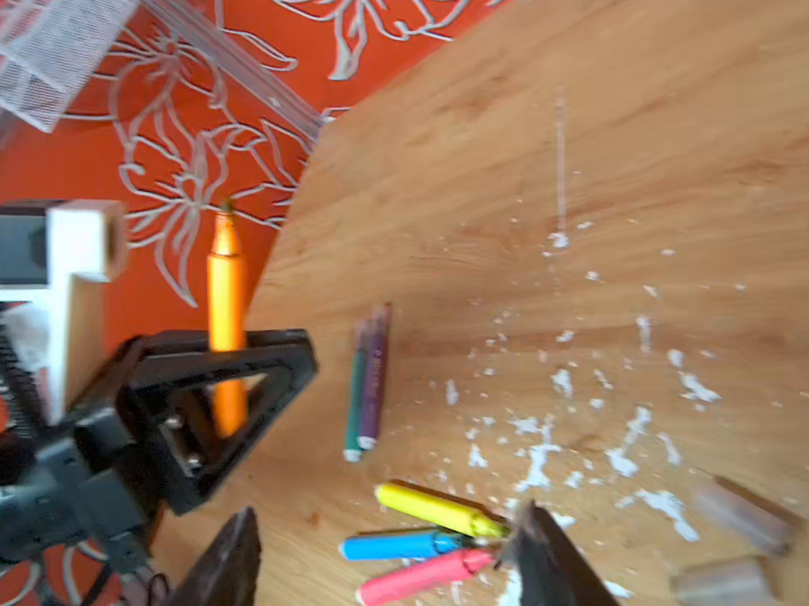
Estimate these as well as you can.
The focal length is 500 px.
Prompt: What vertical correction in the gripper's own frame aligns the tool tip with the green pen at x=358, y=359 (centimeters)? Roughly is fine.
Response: Down 22 centimeters

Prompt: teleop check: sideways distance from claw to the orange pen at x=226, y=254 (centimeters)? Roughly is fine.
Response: Left 7 centimeters

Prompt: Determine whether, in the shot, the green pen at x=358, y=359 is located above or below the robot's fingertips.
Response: Above

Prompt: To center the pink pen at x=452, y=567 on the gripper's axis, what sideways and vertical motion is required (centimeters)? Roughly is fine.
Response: Right 4 centimeters / down 22 centimeters

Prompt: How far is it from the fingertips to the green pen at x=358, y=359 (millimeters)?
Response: 395 millimeters

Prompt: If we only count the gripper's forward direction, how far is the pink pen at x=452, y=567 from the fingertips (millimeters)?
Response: 131 millimeters

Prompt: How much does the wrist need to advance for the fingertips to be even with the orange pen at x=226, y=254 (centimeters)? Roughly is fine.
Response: 14 centimeters

